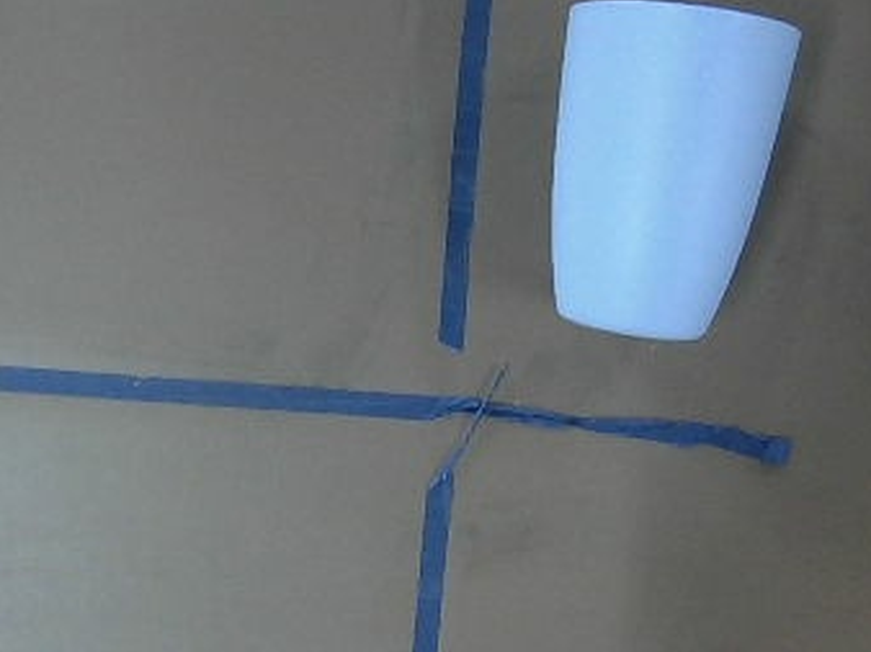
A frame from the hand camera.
gripper aperture needed for the cup? [centimeters] A rough figure will do. Digits only.
7
Give me the range from the camera to the cup. [centimeters] A rough figure will do. Digits only.
40
How long is the cup please? [centimeters] A rough figure will do. Digits only.
11
